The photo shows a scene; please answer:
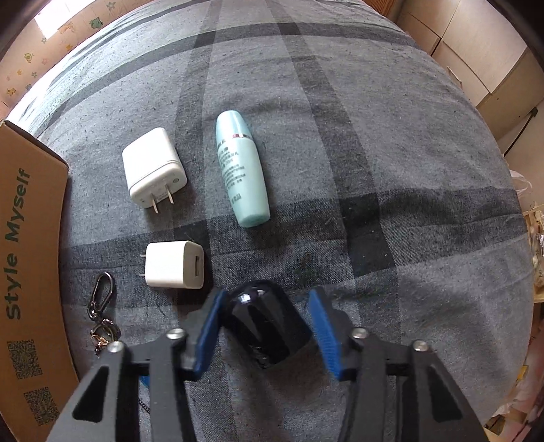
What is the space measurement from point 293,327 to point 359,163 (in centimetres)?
11.5

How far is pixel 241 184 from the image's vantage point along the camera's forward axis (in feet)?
0.395

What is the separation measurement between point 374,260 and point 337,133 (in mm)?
95

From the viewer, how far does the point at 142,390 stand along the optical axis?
10.2 centimetres

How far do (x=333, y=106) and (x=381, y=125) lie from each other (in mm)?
43

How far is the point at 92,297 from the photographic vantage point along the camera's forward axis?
120mm

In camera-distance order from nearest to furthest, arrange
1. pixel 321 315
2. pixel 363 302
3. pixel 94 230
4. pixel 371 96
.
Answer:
pixel 321 315, pixel 363 302, pixel 94 230, pixel 371 96

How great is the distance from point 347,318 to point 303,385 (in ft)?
0.198

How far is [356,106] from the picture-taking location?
0.157 m

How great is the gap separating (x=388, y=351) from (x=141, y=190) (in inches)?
6.49

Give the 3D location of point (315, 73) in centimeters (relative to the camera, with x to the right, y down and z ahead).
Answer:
(4.3, -14.7, 17.3)

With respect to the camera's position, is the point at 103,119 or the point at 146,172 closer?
the point at 146,172

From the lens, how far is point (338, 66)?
0.177 meters

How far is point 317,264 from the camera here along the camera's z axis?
0.403 feet

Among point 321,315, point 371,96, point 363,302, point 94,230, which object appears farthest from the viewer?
point 371,96

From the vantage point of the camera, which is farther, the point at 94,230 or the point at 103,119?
the point at 103,119

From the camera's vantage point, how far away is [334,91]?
163 mm

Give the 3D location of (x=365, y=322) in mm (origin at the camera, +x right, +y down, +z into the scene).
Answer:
(57, 60, 110)

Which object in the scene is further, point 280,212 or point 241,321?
point 280,212

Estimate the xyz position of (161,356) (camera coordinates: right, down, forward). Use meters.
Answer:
(-0.039, 0.047, 0.057)

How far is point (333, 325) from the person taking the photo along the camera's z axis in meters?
0.080

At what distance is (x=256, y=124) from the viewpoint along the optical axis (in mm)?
154

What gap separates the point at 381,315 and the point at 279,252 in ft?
0.247
